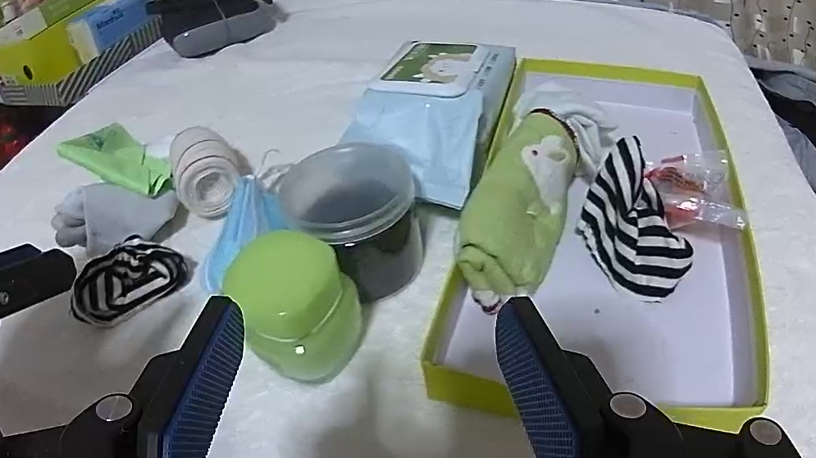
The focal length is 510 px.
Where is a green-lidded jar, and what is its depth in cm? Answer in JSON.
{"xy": [297, 304], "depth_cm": 20.0}
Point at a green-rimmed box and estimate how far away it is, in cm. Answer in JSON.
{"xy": [694, 352], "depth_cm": 19.6}
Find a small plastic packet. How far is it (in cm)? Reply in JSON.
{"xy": [689, 182], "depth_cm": 24.1}
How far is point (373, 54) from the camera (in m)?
0.511
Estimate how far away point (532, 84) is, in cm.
38.9
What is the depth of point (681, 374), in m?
0.190
